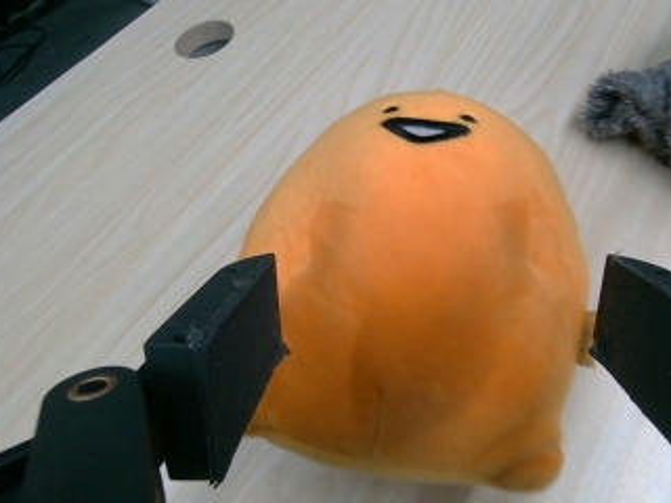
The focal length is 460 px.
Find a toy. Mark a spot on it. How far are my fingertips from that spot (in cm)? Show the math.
Where the fingertips would meet: pixel (437, 281), depth ≈ 11.4 cm
Toy: pixel (426, 292), depth ≈ 10.8 cm
Ahead = object depth - fingertip depth = 10.8 - 11.4 = -0.6 cm
Right of the fingertips ≈ -0.3 cm
Down from the fingertips ≈ 0.2 cm
Distance = sqrt(ahead^2 + right^2 + down^2) = sqrt((-0.6)^2 + (-0.3)^2 + 0.2^2) = 0.7 cm
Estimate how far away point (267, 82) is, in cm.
32.9
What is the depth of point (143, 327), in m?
0.24
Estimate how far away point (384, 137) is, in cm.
13.5
